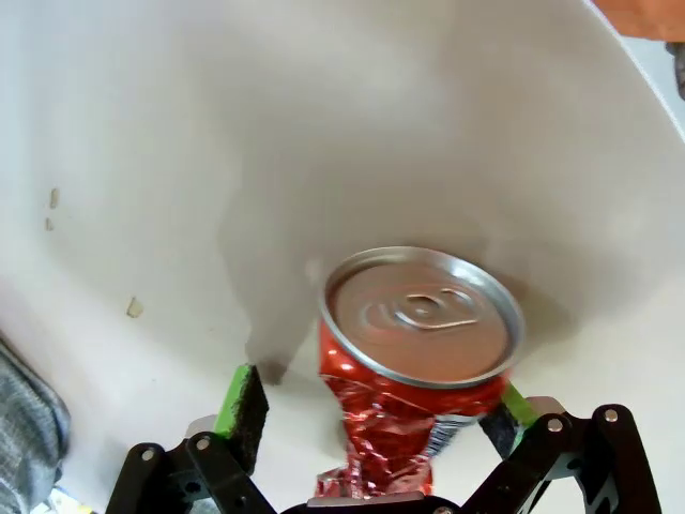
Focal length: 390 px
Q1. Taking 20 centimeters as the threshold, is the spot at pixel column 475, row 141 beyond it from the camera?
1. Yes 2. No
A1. 2

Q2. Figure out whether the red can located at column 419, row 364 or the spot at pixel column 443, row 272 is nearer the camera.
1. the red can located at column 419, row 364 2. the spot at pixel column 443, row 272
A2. 1

